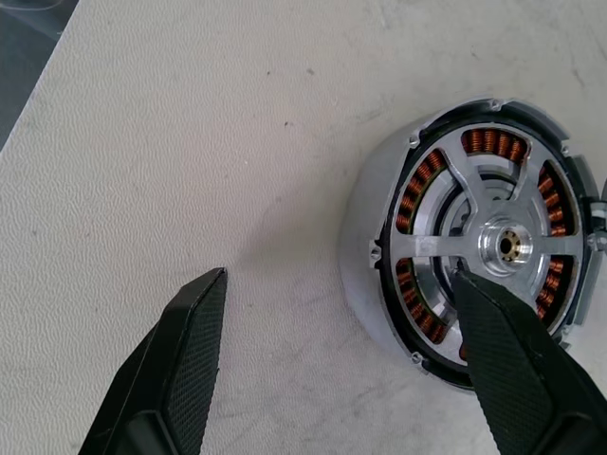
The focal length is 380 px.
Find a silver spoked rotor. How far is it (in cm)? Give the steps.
Location: (474, 249)
Endpoints: (431, 372), (516, 100)
Span in the image = sqrt((516 - 431)**2 + (372 - 100)**2) = 285 px
Actual span ~ 8.4 cm
Distance from the camera = focal length * actual span / span in the image = 380 * 8.4 / 285 = 11.2 cm
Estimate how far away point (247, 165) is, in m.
0.110
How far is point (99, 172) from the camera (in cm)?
9.7
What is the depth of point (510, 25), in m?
0.150
